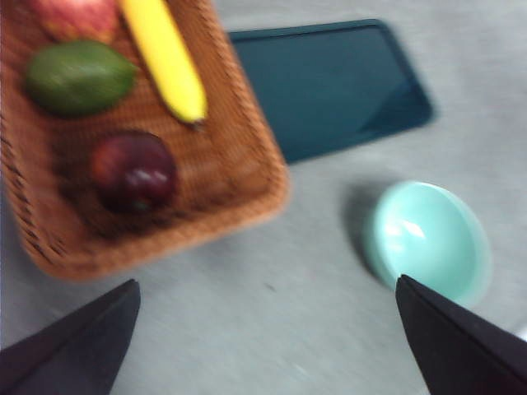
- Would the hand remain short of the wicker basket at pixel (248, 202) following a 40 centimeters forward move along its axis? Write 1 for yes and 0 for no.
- 0
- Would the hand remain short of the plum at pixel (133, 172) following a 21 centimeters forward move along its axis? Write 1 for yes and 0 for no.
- 0
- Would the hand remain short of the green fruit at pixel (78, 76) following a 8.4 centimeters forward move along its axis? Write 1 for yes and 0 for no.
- 1
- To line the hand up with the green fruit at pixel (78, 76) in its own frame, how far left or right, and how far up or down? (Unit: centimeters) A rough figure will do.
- The alignment correction needed for the green fruit at pixel (78, 76) in the tool frame is 15 centimeters to the left and 6 centimeters up.
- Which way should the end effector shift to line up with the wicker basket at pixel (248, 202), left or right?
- The wicker basket at pixel (248, 202)? left.
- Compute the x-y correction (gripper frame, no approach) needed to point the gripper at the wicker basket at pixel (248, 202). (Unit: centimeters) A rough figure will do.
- To center the wicker basket at pixel (248, 202) on the tool axis, the gripper moves 2 centimeters to the left and 4 centimeters down.
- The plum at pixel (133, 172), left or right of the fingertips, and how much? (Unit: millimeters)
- Close to 100 millimeters to the left.
